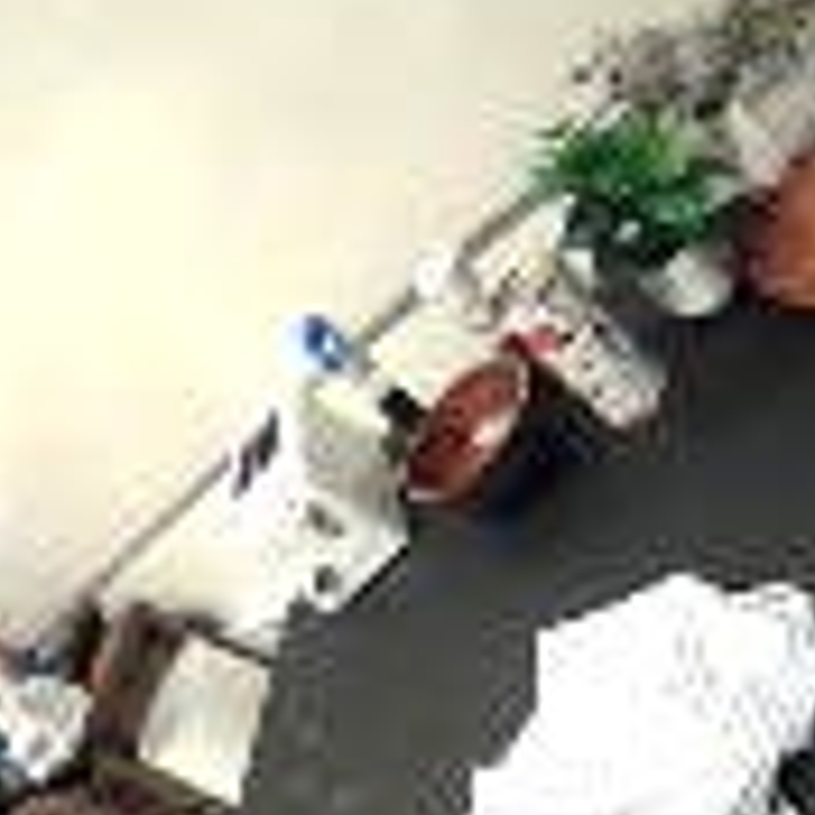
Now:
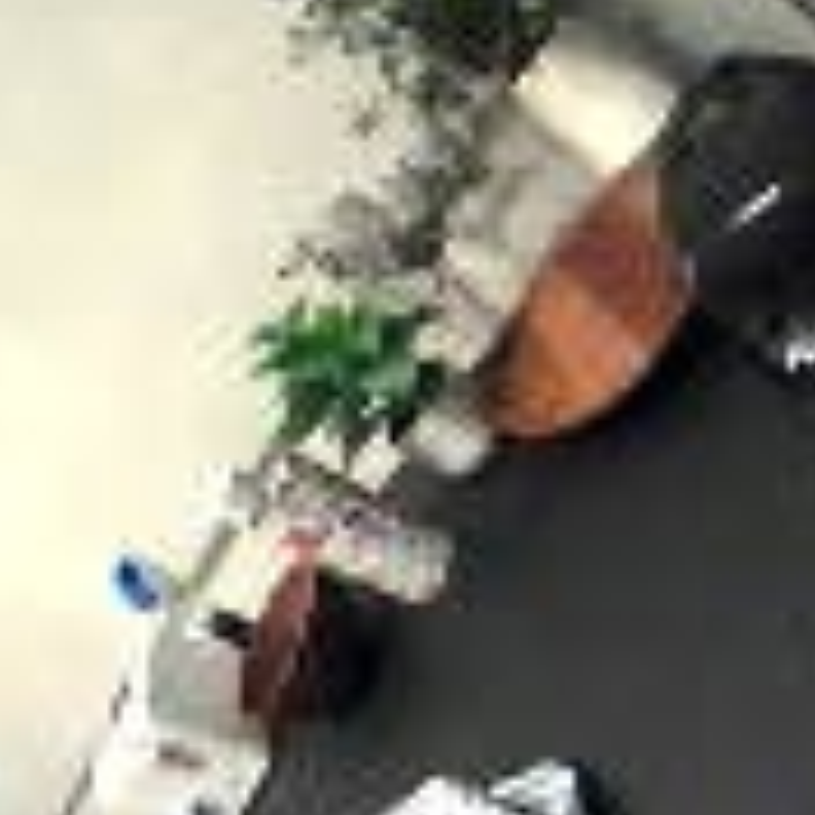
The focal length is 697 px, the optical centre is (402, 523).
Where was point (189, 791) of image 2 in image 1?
[318, 557]
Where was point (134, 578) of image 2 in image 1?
[323, 337]
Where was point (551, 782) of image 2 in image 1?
[790, 600]
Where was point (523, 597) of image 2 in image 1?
[730, 443]
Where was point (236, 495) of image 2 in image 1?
[452, 282]
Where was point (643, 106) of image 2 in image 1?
out of view
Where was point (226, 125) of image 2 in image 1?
out of view
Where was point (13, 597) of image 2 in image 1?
[144, 335]
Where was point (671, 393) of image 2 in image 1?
out of view
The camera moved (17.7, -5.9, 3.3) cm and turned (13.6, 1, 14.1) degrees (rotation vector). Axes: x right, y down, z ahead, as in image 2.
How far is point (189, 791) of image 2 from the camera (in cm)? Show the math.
In image 1: (318, 557)
Lens distortion: too large to triangulate
Estimated depth ≈ 79.5 cm
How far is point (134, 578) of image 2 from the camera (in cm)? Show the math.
In image 1: (323, 337)
Lens distortion: too large to triangulate
Estimated depth ≈ 77.0 cm
